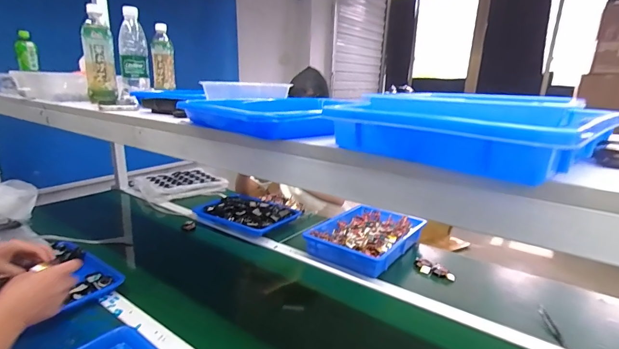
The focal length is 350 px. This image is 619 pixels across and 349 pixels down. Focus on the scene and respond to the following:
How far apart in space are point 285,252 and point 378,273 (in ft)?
0.858

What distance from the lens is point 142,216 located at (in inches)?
53.67

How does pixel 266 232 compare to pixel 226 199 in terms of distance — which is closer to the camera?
pixel 266 232

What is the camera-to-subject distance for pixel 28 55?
3.704ft

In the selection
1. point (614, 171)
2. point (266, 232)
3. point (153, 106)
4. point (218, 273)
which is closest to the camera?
point (614, 171)

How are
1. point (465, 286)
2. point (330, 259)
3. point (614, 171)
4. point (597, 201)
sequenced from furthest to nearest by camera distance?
point (465, 286)
point (330, 259)
point (614, 171)
point (597, 201)

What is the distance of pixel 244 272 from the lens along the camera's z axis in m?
1.189

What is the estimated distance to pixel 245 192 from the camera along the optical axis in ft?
4.406

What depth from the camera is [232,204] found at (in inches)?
47.94

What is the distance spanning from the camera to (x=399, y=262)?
3.179 feet

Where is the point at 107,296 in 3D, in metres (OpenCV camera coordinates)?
(-0.447, 0.270, 0.750)

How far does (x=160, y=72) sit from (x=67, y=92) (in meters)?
0.246

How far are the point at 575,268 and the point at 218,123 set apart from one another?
2.474m

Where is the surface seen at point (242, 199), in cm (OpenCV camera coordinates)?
(-24.8, 9.3, 126.6)

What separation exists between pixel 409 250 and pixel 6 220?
3.494ft

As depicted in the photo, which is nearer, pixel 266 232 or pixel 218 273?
pixel 266 232

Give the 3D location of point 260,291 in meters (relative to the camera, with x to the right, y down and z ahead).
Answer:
(-0.169, 0.404, 1.193)

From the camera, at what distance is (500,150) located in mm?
259

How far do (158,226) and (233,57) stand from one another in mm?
1395

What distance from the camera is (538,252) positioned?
2.241m

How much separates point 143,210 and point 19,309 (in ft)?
2.879

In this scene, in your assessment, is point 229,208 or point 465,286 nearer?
point 229,208

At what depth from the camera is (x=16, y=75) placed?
2.738 ft
